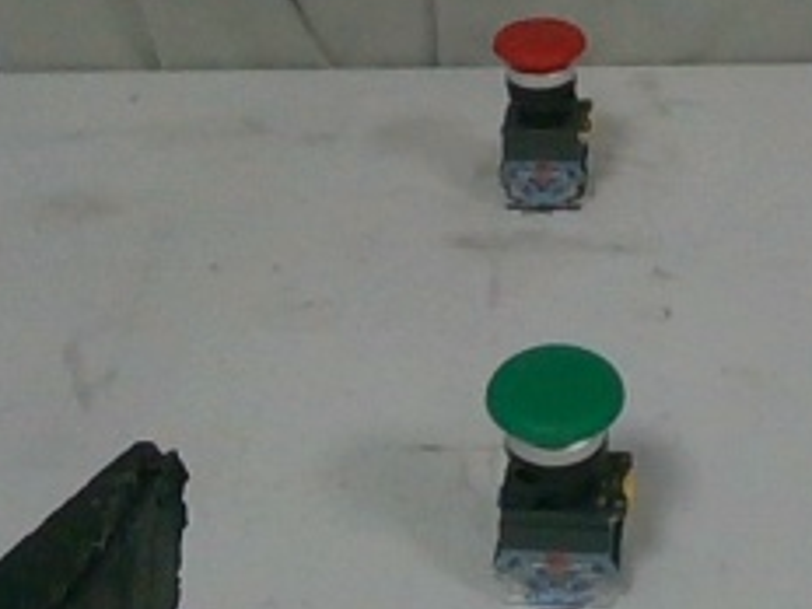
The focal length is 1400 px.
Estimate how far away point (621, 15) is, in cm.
68.2
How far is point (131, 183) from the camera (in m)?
0.619
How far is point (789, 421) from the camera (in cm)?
48.2
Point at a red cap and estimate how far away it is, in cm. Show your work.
Pixel: (547, 47)
Endpoints: (495, 47), (586, 47)
Apparent span = 586 − 495 = 91 px
True span ≈ 3.7 cm
Distance from the camera = focal length × true span ÷ apparent span = 1400 × 3.7 ÷ 91 = 56.9 cm
